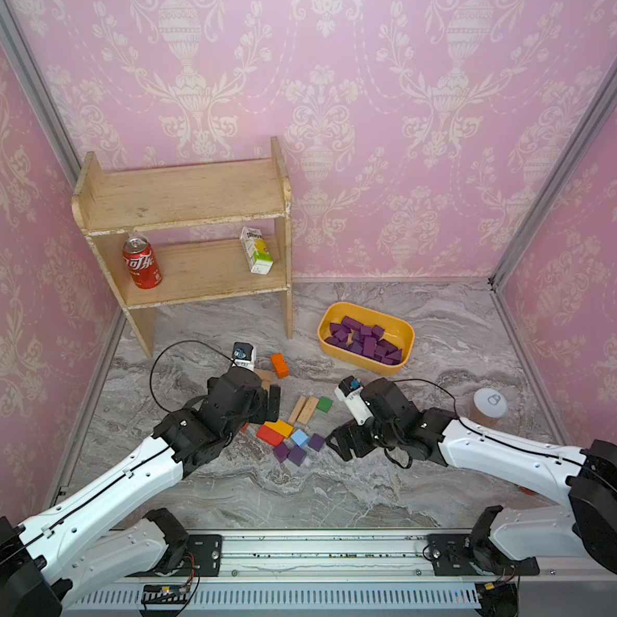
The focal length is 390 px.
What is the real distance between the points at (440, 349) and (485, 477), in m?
0.342
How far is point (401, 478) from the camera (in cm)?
84.9
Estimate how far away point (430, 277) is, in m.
1.265
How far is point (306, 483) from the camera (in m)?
0.846
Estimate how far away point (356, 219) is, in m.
1.083
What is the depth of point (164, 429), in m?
0.541
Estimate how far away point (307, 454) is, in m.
0.884
